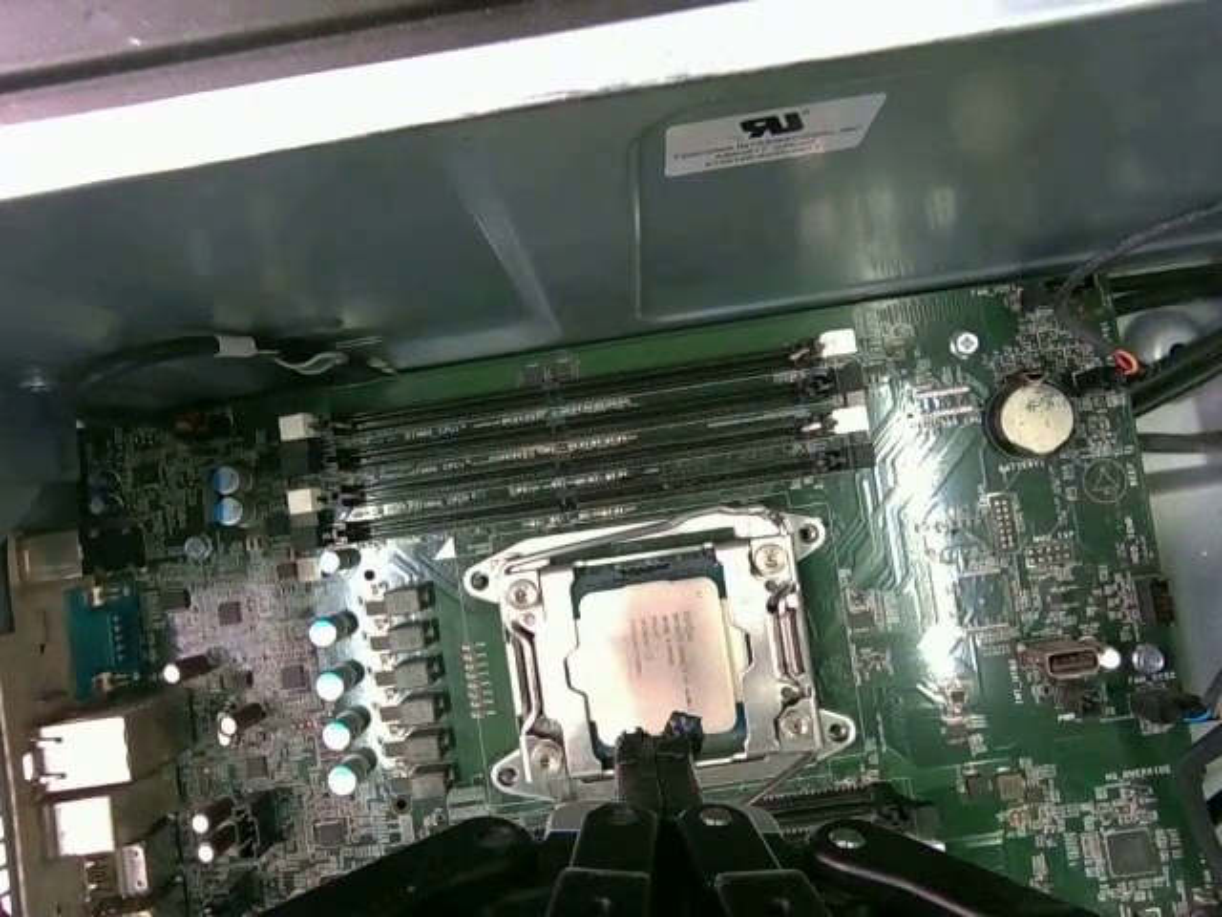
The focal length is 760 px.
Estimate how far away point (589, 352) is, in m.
0.22
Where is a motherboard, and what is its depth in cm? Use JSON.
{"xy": [850, 535], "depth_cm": 21.4}
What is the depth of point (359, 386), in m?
0.22
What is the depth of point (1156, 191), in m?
0.16
